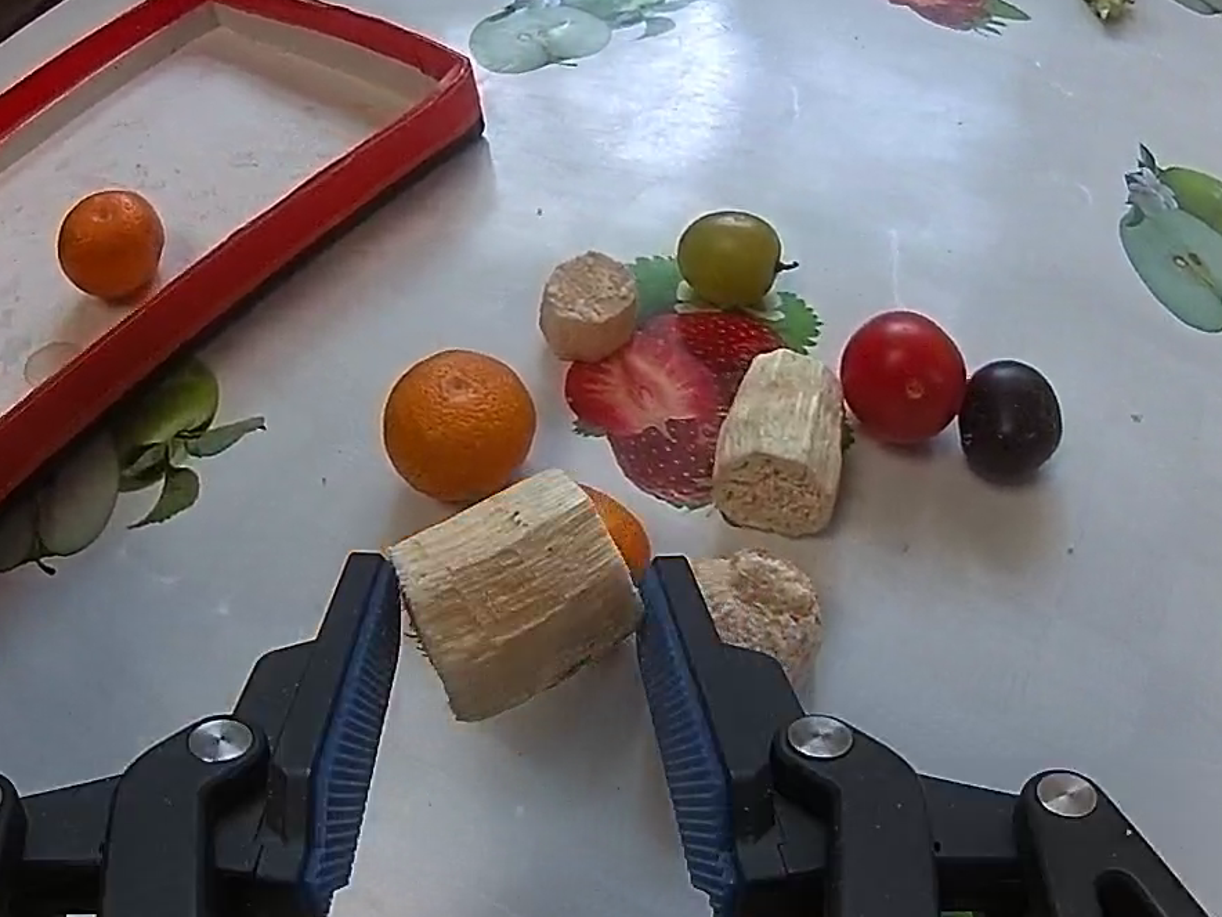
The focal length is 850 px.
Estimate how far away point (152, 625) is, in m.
0.190
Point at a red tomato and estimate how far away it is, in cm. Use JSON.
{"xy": [901, 376], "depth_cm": 17.7}
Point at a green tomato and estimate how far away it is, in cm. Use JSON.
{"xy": [729, 259], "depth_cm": 21.7}
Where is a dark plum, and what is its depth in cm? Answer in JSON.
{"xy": [1012, 421], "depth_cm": 17.1}
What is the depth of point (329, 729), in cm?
8.1
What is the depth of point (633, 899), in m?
0.139
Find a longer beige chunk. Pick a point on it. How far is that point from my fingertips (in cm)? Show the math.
Where the fingertips would meet: at (518, 594), depth ≈ 12.9 cm
Longer beige chunk: at (512, 612), depth ≈ 10.8 cm
Forward = object depth − fingertip depth = 10.8 − 12.9 = -2.1 cm
Right of the fingertips ≈ -0.1 cm
Down from the fingertips ≈ -0.3 cm
Distance = √(forward² + right² + down²) = √((-2.1)² + (-0.1)² + (-0.3)²) = 2.1 cm
